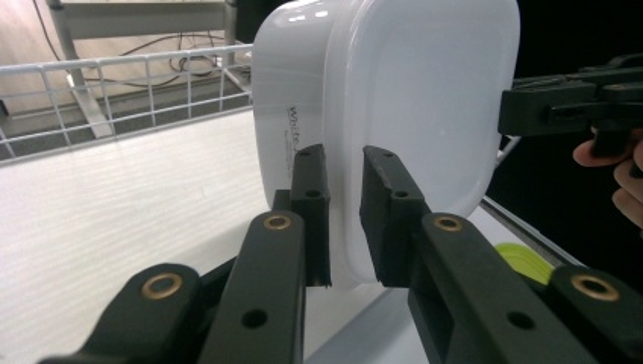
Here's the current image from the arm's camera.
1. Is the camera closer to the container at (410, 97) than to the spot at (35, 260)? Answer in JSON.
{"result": true}
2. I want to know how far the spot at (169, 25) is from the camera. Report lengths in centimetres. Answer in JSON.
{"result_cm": 147.2}
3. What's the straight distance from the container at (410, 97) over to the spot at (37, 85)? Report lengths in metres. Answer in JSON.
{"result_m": 1.830}
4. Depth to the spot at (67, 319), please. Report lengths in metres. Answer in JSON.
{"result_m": 0.297}
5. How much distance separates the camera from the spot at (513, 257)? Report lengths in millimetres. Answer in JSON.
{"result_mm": 472}
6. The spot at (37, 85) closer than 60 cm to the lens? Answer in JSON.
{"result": false}
